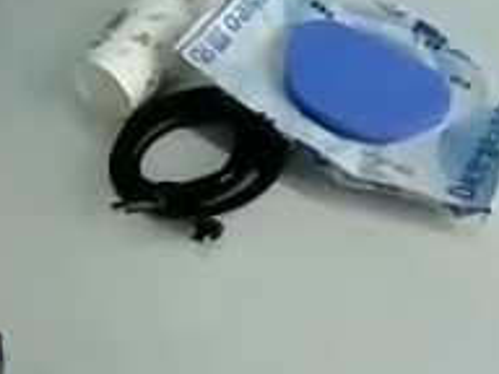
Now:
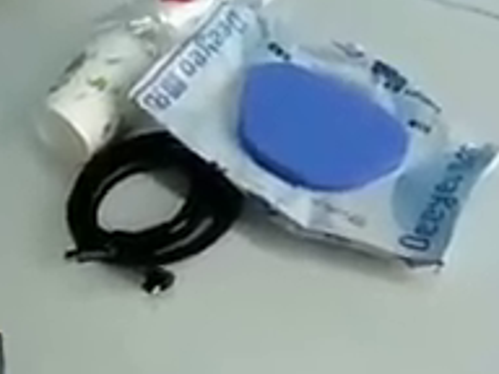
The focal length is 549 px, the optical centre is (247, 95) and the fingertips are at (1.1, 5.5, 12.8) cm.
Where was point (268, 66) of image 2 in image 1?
[312, 23]
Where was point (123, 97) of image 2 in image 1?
[167, 52]
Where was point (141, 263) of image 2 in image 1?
[190, 214]
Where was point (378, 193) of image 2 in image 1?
[423, 145]
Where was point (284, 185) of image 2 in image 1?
[332, 136]
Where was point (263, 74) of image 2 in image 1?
[307, 30]
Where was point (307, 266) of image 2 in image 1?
[356, 215]
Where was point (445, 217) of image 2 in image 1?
[490, 167]
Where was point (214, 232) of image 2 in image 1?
[260, 184]
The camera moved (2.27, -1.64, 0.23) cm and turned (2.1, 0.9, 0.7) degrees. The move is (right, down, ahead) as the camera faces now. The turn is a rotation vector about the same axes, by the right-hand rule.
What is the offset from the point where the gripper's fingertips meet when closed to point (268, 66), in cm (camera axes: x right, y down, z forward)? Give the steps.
Same point in image 1: (312, 23)
Lens distortion: small
Without the rotation = (312, 23) rotated by (-2.1, -0.9, -0.7) degrees = (302, 43)
Shift in x = 302 - 268 = 34 px
Pixels from centre = 302 - 247 = 55 px
Depth = (focal length * move right - pixels from centre * move ahead) / shift = (549 * 2.27 - 55 * 0.23) / 34 = (1246.23 - 12.65) / 34 = 1233.58 / 34 = 36.3 cm
Right of the camera = (x - centre x) * depth / focal length = (268 - 247) * 36.3 / 549 = 1.4 cm
Down from the camera = (y - centre y) * depth / focal length = (66 - 95) * 36.3 / 549 = -1.9 cm
Offset = (right, down, depth) - fingertips = (1.4, -1.9, 36.3) - (1.1, 5.5, 12.8) = (0.3, -7.4, 23.5) cm
Is that point where the fingertips would close? no
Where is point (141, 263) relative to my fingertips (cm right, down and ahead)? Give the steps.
Same point in image 1: (190, 214)
Lens distortion: too large to triangulate
Depth by eye ~ 29.0 cm
Right of the camera ~ -5.9 cm
Down from the camera ~ 9.3 cm
Offset = (right, down, depth) - fingertips = (-5.9, 9.3, 29.0) - (1.1, 5.5, 12.8) = (-7.0, 3.8, 16.2) cm
Is that point where the fingertips would close? no
